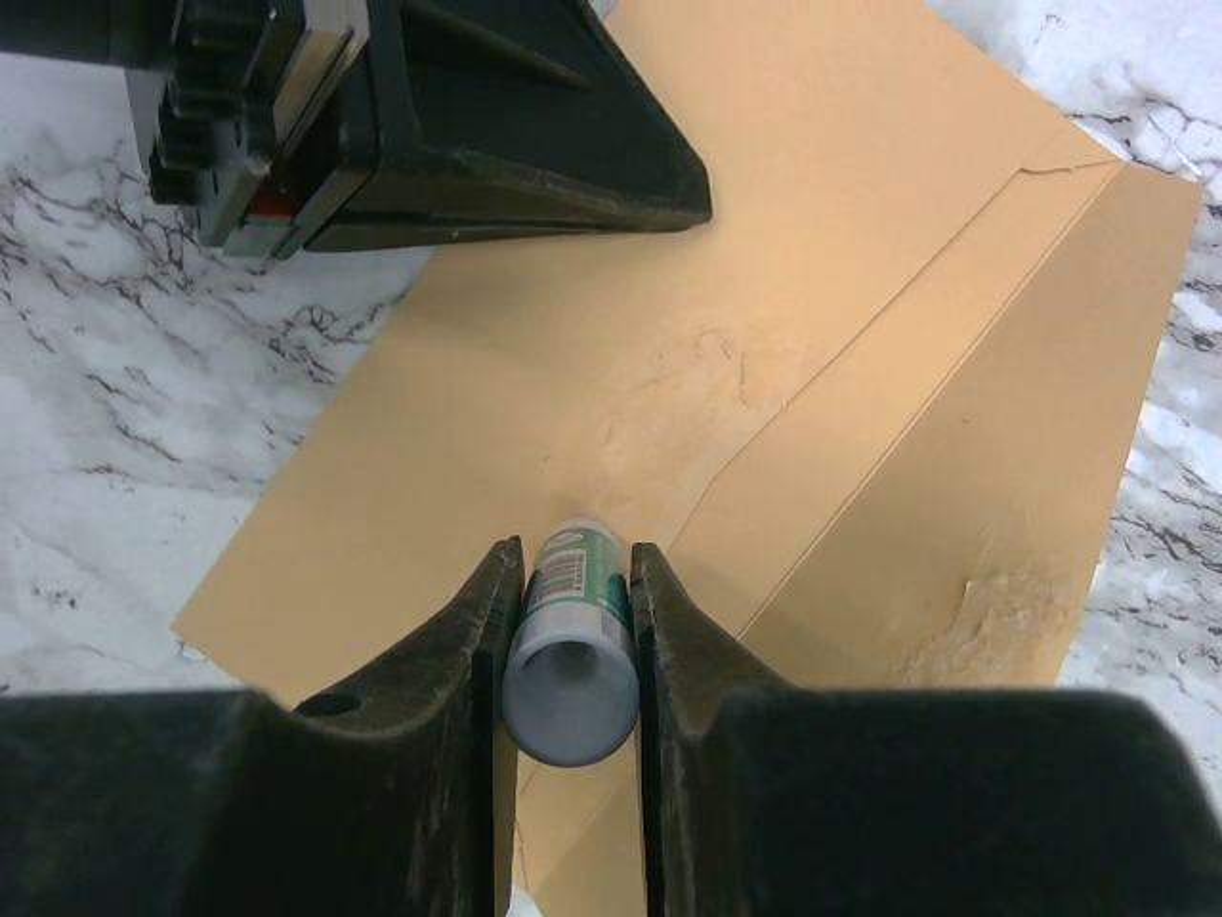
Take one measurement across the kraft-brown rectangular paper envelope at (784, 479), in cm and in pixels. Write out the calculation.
True size ≈ 17.1 cm
Opposite edges: (454, 250), (1057, 668)
Size in the image = √((1057 - 454)² + (668 - 250)²) = 734 px
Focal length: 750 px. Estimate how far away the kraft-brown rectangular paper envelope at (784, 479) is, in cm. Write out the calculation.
Distance from the camera = focal length · true size / size in the image = 750 · 17.1 / 734 = 17.5 cm
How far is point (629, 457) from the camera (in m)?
0.17
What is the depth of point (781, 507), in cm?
17.4
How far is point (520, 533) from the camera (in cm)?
17.7
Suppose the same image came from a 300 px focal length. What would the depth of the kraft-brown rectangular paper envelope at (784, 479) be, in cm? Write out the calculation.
Distance from the camera = focal length · true size / size in the image = 300 · 17.1 / 734 = 7.0 cm
